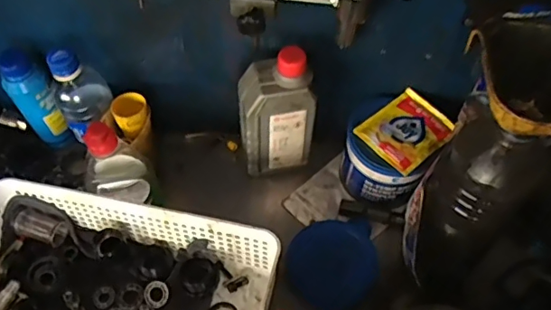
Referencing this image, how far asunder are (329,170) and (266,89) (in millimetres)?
173

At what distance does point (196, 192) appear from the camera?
26.89 inches

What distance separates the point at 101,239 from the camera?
0.562 metres

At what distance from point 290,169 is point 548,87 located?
340mm

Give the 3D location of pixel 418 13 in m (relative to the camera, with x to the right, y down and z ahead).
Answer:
(0.146, -0.145, 0.530)

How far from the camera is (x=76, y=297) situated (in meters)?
0.556

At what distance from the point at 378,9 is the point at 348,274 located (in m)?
0.291

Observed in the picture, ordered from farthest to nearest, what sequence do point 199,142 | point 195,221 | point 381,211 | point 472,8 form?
point 199,142
point 381,211
point 195,221
point 472,8

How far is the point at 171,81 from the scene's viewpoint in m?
0.636

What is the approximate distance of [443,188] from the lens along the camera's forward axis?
0.454m

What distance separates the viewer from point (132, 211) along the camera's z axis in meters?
0.556

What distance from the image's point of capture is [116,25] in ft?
1.893

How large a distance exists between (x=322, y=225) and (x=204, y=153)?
0.195 meters

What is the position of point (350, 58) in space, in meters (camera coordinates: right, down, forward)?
(0.087, -0.111, 0.596)

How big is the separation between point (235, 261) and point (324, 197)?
0.464 ft

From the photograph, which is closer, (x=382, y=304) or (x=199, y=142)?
(x=382, y=304)

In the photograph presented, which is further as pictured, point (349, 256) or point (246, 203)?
point (246, 203)

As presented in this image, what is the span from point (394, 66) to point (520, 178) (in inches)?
9.12

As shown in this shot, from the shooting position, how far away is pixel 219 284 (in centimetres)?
57.2

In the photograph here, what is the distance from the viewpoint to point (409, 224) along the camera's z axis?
1.583ft

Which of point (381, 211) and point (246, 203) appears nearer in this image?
point (381, 211)

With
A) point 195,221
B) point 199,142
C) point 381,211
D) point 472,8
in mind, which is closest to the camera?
point 472,8

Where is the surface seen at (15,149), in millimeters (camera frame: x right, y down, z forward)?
(-327, -7, 651)
